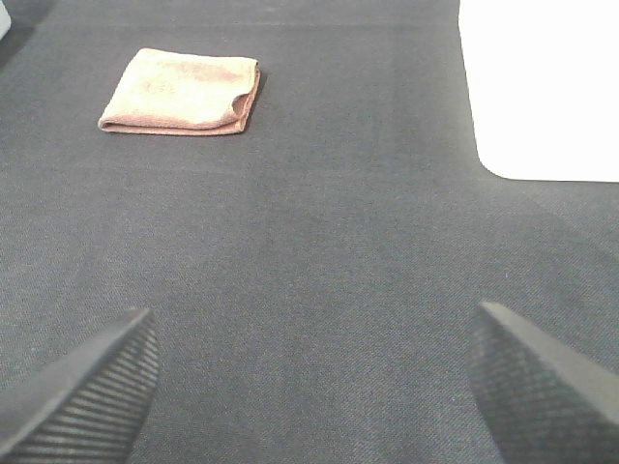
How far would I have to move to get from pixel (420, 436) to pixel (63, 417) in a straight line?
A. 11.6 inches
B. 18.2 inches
A
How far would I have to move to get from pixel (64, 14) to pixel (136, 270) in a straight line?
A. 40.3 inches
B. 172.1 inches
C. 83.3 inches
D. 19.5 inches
D
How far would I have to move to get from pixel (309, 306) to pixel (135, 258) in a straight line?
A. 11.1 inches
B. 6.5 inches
B
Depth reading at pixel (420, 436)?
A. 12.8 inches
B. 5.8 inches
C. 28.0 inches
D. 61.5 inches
A
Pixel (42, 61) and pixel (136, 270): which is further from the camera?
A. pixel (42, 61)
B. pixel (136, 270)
A
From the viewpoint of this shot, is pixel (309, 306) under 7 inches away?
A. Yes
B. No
B
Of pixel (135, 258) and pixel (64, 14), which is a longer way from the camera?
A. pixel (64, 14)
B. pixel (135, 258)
A
